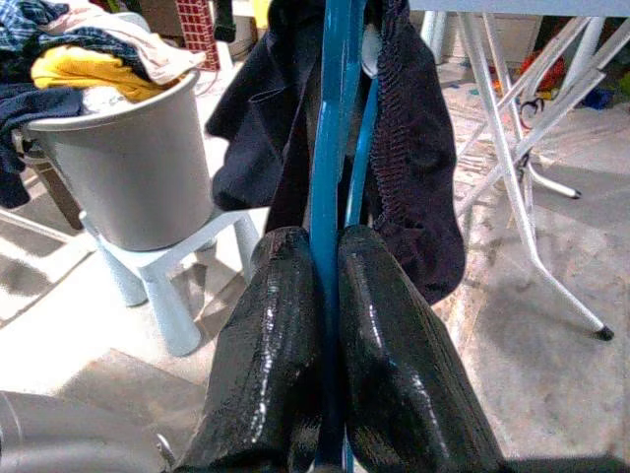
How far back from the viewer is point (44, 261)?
1.27 m

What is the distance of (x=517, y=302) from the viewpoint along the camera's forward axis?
40.65 inches

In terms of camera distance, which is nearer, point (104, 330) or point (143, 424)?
point (143, 424)

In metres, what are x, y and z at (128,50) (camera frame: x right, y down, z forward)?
(-0.328, -0.319, 0.693)

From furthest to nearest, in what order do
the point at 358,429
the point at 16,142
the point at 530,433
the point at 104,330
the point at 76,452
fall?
1. the point at 104,330
2. the point at 530,433
3. the point at 16,142
4. the point at 76,452
5. the point at 358,429

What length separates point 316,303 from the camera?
0.233ft

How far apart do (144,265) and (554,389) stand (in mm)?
910

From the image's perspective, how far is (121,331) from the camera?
1.05m

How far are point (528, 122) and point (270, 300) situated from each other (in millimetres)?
1038

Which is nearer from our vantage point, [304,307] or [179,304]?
[304,307]

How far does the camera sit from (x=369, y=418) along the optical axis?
6.1cm

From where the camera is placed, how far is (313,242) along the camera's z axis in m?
0.08

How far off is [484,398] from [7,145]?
101.6cm

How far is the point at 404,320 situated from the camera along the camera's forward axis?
0.06 metres

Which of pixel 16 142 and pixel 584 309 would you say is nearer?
pixel 16 142

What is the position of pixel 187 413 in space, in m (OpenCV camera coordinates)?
(-0.284, 0.398, 0.879)

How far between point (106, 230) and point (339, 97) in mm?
816

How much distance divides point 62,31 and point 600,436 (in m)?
1.24

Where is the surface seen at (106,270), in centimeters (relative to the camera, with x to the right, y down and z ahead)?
(-64.0, 11.4, 121.7)

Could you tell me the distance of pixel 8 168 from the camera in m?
0.67

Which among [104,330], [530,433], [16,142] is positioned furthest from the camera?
[104,330]

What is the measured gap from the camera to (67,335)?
104.8 cm

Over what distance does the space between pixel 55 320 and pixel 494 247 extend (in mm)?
1264
